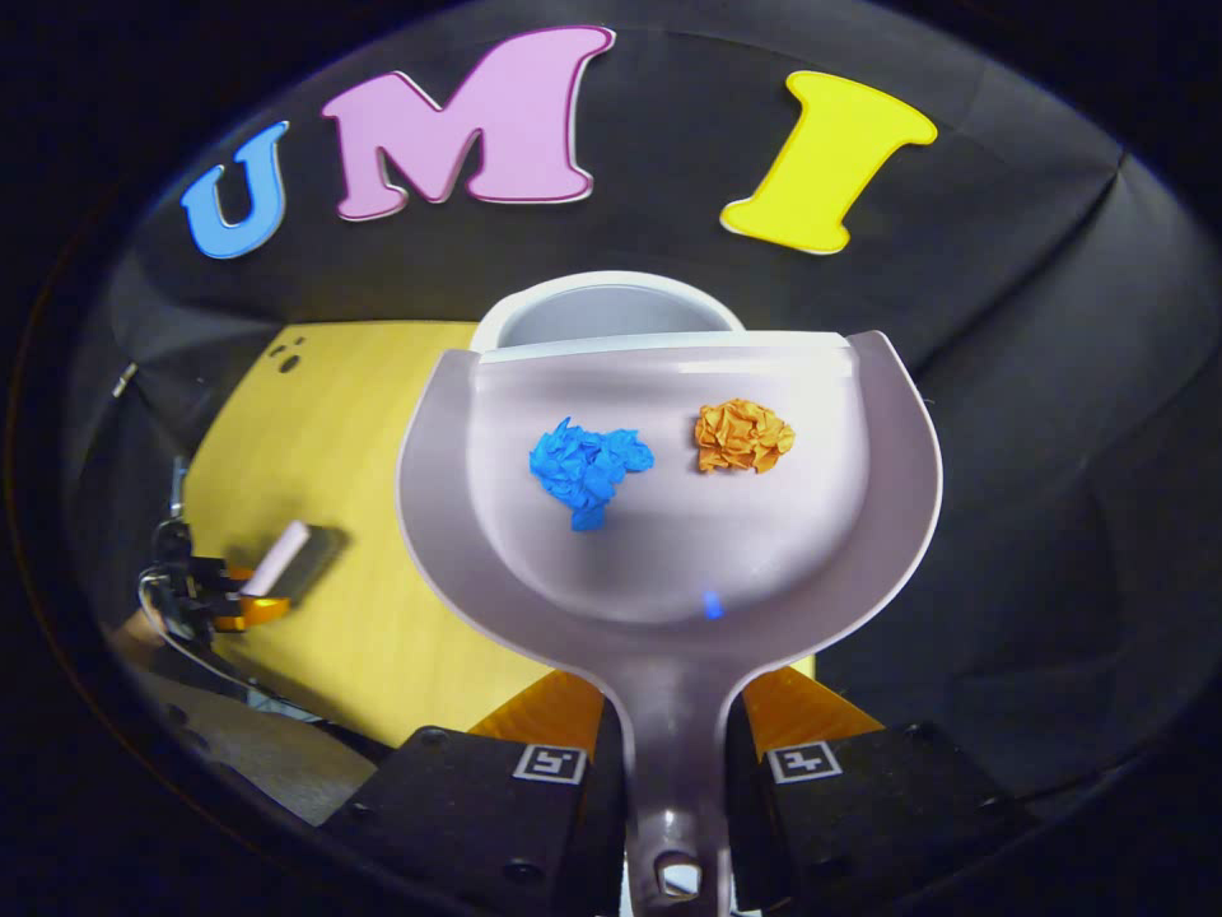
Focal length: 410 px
Prompt: Before I do anything, I need to know how wide the crumpled orange paper ball near column 741, row 436 is.
Response: around 4.4 centimeters

Prompt: Not the pixel distance, the real one: how far is the crumpled orange paper ball near column 741, row 436 from the pale lilac plastic dustpan near column 668, row 511?
Response: around 4.6 centimeters

Prompt: How far from the camera would you say the crumpled blue paper ball near column 589, row 465 is?
Response: around 17.0 centimeters

